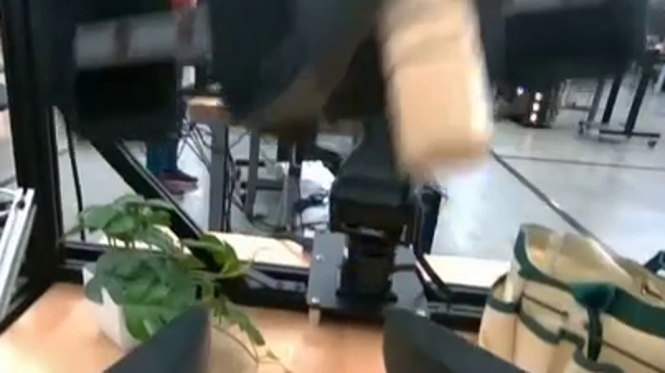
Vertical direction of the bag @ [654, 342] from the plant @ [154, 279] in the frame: down
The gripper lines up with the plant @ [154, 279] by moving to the left.
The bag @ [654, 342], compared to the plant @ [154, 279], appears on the right side in the image.
